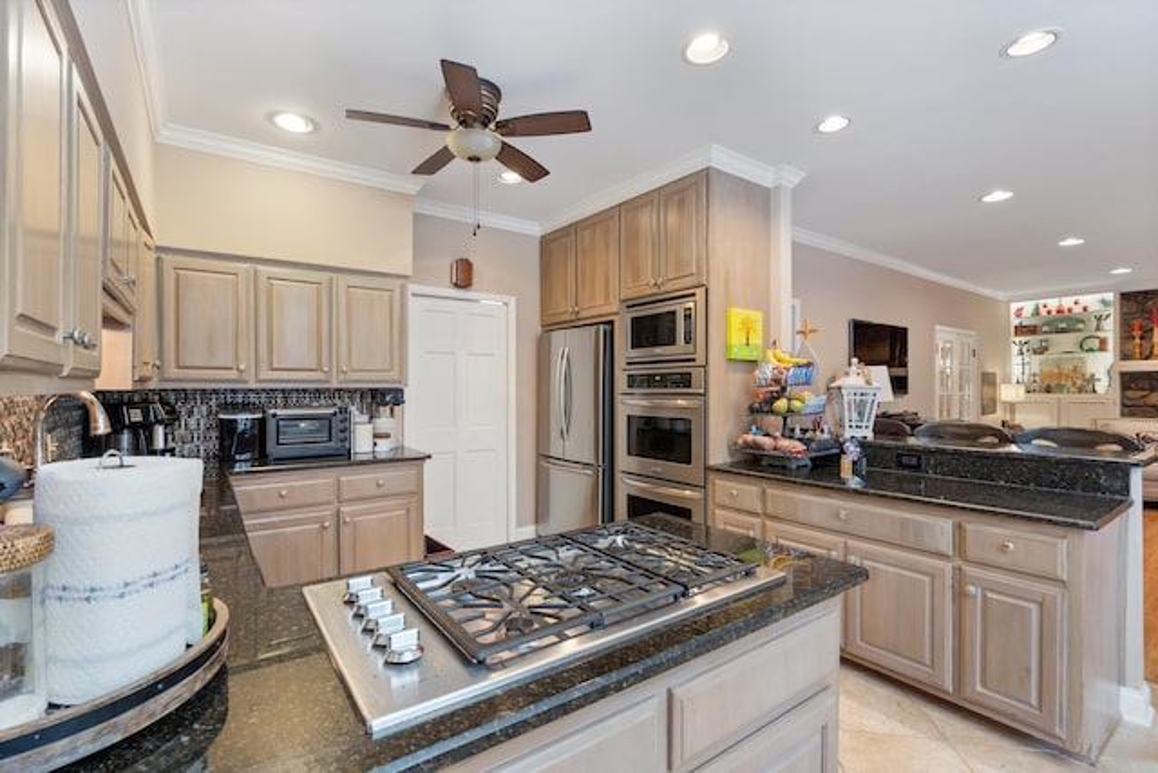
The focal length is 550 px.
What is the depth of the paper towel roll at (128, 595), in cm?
67.0
